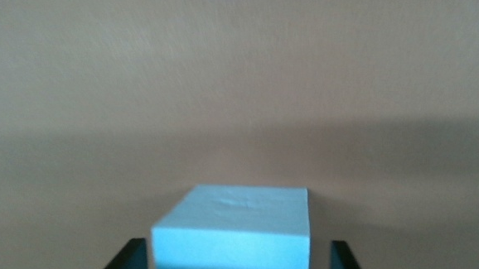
(1) Please report the left/right offset of the blue block at pixel column 230, row 247 from the gripper.
Solution: Should be 0.2cm to the left.
(2) From the camera, how far is the blue block at pixel column 230, row 247?
Solution: 12.3cm or so.
(3) Going by the picture from the wrist, should the gripper shift up or shift down to point at the blue block at pixel column 230, row 247?
Solution: Go up to aim at the blue block at pixel column 230, row 247.
